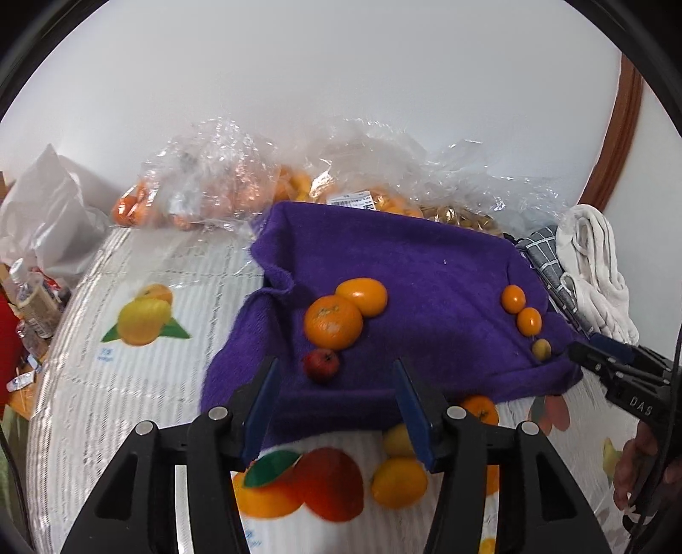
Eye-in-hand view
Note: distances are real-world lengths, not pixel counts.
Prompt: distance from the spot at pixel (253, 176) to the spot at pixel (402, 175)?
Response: 0.195 metres

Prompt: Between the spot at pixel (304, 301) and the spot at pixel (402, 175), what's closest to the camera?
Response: the spot at pixel (304, 301)

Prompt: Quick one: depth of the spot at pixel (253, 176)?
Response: 0.263 metres

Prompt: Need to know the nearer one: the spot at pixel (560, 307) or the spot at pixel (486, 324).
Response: the spot at pixel (486, 324)

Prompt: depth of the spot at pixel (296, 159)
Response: 0.293 metres

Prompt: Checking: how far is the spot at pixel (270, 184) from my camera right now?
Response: 0.269 metres

